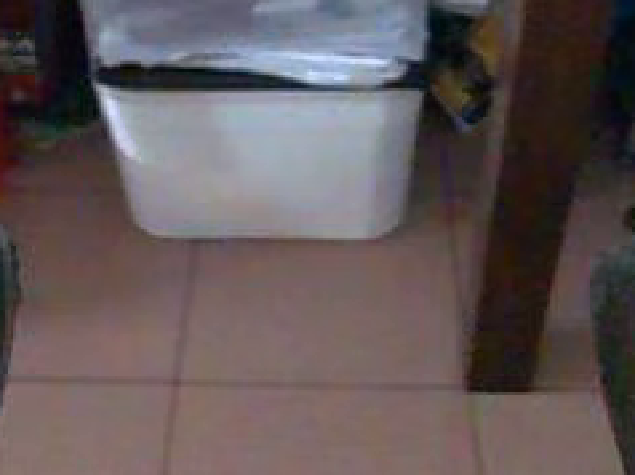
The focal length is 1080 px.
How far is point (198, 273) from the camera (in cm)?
111.0
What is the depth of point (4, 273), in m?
0.10
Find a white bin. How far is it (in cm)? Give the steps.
Pixel: (214, 164)
Endpoints: (118, 153), (408, 166)
Size in pixels = sqrt((408 - 118)^2 + (166 - 153)^2) = 290 px
True size ≈ 28.6 cm
Distance = focal length * true size / size in pixels = 1080 * 28.6 / 290 = 106.5 cm
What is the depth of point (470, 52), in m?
1.12
